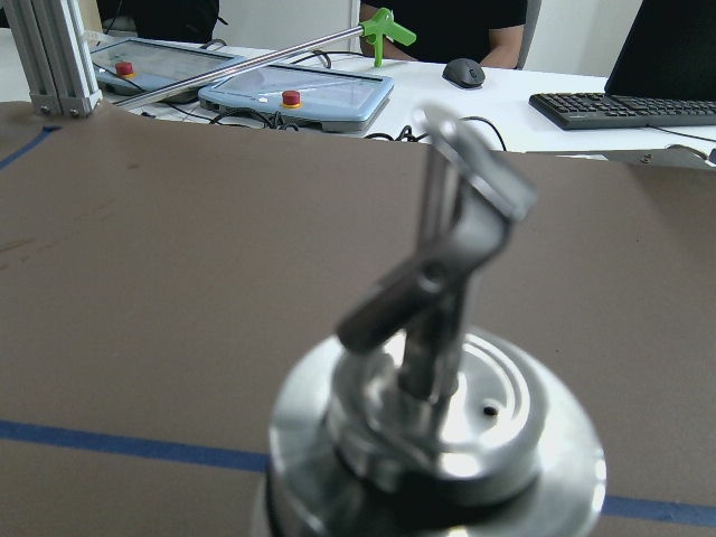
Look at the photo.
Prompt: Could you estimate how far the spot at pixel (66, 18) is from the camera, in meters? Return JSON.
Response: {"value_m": 0.504}

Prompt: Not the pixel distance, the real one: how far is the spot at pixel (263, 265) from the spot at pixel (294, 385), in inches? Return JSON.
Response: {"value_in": 6.7}

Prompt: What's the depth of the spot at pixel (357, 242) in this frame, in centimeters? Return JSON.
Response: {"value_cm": 41.4}

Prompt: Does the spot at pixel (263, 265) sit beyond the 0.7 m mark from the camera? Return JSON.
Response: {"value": false}

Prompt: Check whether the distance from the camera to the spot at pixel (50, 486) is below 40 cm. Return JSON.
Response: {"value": true}

